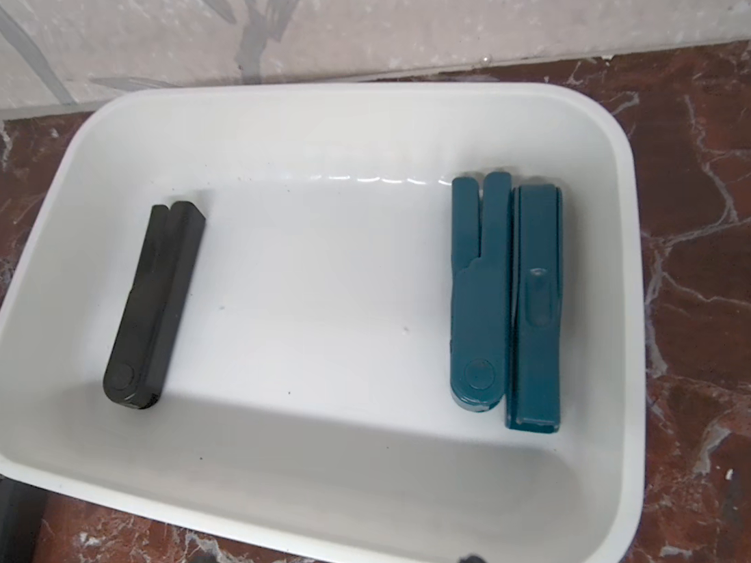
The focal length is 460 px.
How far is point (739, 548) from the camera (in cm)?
23.3
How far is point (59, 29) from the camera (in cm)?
40.5
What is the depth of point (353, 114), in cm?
30.2
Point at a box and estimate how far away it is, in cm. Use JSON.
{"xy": [313, 311], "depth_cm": 32.1}
